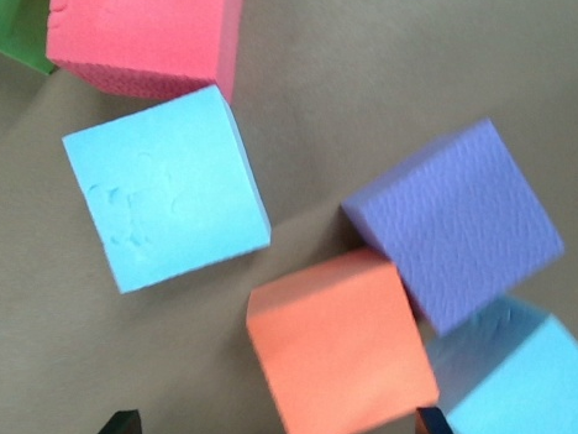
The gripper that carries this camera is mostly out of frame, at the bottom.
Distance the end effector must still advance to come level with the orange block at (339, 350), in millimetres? That'd be 25 millimetres.
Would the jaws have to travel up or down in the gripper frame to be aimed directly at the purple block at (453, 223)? It's up.
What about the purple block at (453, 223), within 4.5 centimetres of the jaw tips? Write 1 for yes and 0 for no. 0
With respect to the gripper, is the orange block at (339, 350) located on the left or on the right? Right, I think.
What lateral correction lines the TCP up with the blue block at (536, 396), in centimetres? About 10.4 centimetres to the right.
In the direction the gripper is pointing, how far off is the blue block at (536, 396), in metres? 0.029 metres along the approach axis.
